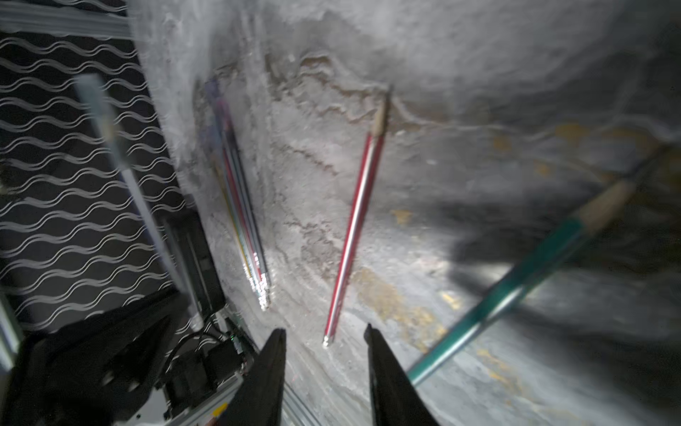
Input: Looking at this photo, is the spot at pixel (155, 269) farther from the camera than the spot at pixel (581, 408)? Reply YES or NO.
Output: YES
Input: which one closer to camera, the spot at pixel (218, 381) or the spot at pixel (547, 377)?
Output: The spot at pixel (547, 377)
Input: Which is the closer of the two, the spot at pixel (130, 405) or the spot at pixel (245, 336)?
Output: The spot at pixel (130, 405)
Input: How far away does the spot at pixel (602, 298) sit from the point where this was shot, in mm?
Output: 65 millimeters
